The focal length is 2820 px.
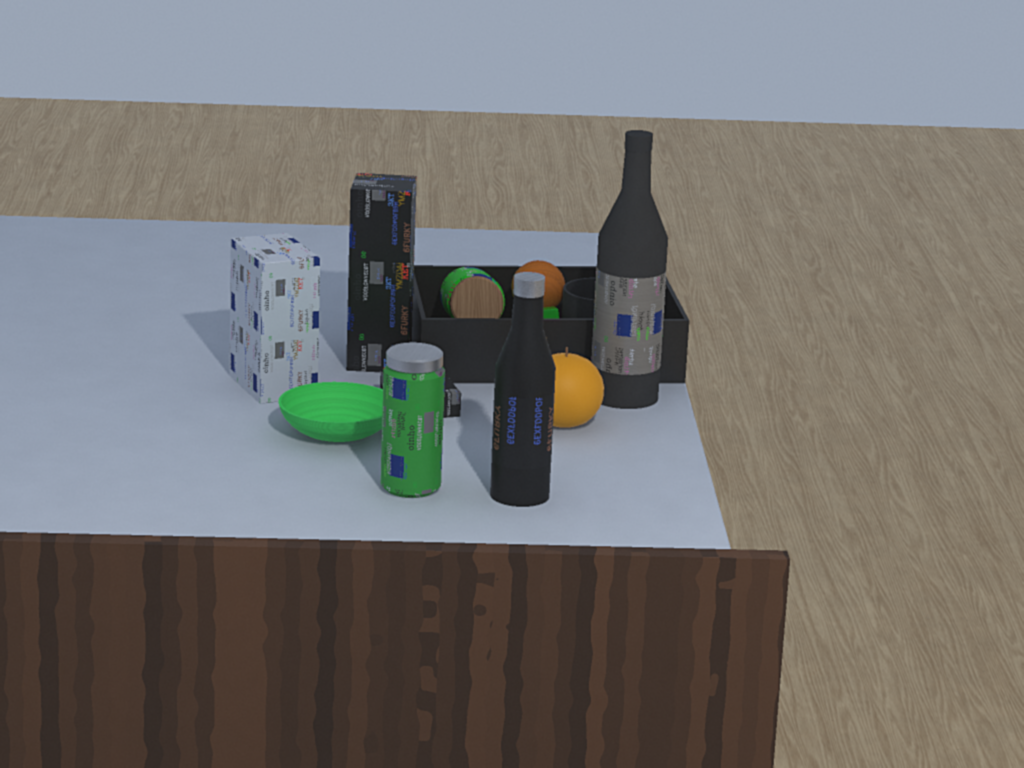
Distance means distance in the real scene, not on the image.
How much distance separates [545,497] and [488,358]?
1.160ft

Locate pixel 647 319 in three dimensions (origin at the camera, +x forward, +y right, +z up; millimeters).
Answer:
(3056, 147, 70)

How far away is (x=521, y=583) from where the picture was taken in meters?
2.406

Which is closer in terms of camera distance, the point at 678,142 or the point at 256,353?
the point at 256,353

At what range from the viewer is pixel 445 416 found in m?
3.035

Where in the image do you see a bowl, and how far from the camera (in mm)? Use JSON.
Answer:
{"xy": [334, 410], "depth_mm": 3017}

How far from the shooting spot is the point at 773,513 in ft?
16.240

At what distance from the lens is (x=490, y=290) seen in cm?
316.3

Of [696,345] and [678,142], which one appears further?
[678,142]

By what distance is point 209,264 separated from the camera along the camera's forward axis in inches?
138.51

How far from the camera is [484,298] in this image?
3163mm

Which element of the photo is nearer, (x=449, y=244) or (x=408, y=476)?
(x=408, y=476)

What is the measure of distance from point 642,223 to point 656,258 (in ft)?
0.137

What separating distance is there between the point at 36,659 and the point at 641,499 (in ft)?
2.280

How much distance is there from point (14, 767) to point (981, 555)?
2664mm

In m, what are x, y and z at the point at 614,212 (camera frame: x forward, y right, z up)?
(3.037, 0.110, 0.185)

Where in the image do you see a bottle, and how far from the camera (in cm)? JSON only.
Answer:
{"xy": [631, 286], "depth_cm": 303.8}

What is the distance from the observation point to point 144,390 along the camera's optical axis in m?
3.079

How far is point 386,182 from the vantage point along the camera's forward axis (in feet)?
10.252
